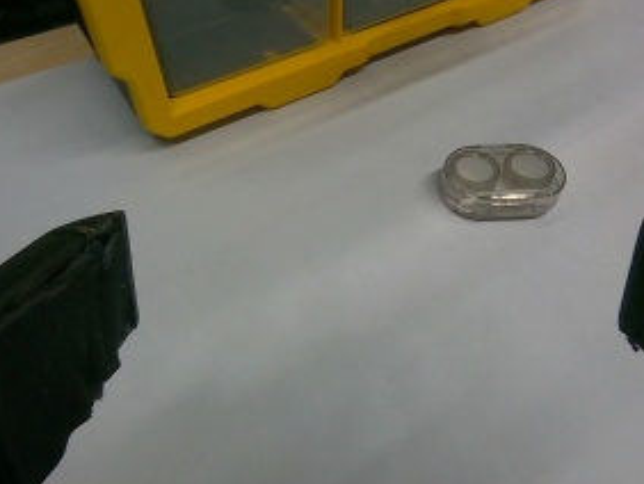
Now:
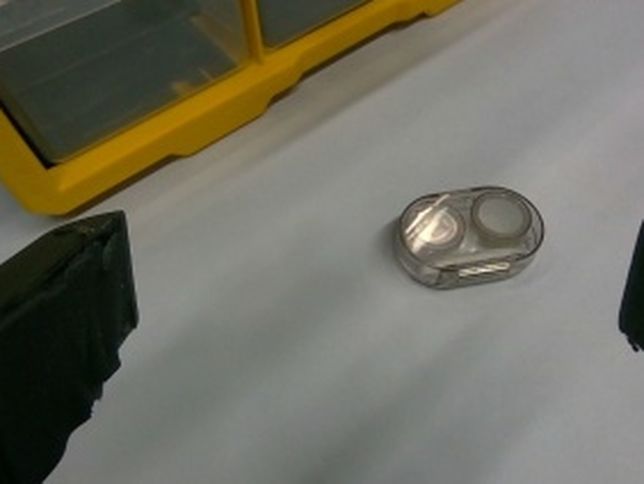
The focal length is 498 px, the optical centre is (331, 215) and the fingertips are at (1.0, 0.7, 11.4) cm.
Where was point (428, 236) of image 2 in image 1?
[467, 175]
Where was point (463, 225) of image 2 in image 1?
[497, 170]
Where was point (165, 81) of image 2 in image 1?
[260, 48]
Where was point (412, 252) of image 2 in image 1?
[453, 187]
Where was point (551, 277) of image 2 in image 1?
[571, 222]
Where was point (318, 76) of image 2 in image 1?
[382, 62]
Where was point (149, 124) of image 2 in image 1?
[245, 77]
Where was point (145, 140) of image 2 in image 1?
[242, 87]
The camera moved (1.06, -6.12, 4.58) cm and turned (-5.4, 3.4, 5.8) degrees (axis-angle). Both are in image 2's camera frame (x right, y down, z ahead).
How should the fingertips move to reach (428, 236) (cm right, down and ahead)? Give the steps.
Match in image 1: (467, 175)
Lens distortion: small
Without the rotation = (467, 175) rotated by (5.4, -3.4, -5.8) degrees = (430, 116)
Shift in y = 116 − 236 = -120 px
Pixels from centre = 116 − 215 = -99 px
Depth = (focal length × move down − pixels from centre × move ahead) ÷ shift = (498 × (-6.12) − (-99) × 4.58) ÷ (-120) = (-3047.76 − (-453.42)) ÷ (-120) = -2594.34 ÷ (-120) = 21.6 cm
Right of the camera = (x − centre x) × depth ÷ focal length = (428 − 331) × 21.6 ÷ 498 = 4.2 cm
Down from the camera = (y − centre y) × depth ÷ focal length = (236 − 215) × 21.6 ÷ 498 = 0.9 cm
From the fingertips = (right, down, depth) − fingertips = (4.2, 0.9, 21.6) − (1.0, 0.7, 11.4) = (3.2, 0.2, 10.2) cm
Between the fingers? no
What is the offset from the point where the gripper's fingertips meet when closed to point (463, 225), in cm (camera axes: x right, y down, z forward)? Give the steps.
Match in image 1: (497, 170)
Lens distortion: small
Without the rotation = (497, 170) rotated by (5.4, -3.4, -5.8) degrees = (459, 108)
Shift in y = 108 − 225 = -117 px
Pixels from centre = 108 − 215 = -107 px
Depth = (focal length × move down − pixels from centre × move ahead) ÷ shift = (498 × (-6.12) − (-107) × 4.58) ÷ (-117) = (-3047.76 − (-490.06)) ÷ (-117) = -2557.7 ÷ (-117) = 21.9 cm
Right of the camera = (x − centre x) × depth ÷ focal length = (463 − 331) × 21.9 ÷ 498 = 5.8 cm
Down from the camera = (y − centre y) × depth ÷ focal length = (225 − 215) × 21.9 ÷ 498 = 0.4 cm
From the fingertips = (right, down, depth) − fingertips = (5.8, 0.4, 21.9) − (1.0, 0.7, 11.4) = (4.8, -0.3, 10.5) cm
Between the fingers? no
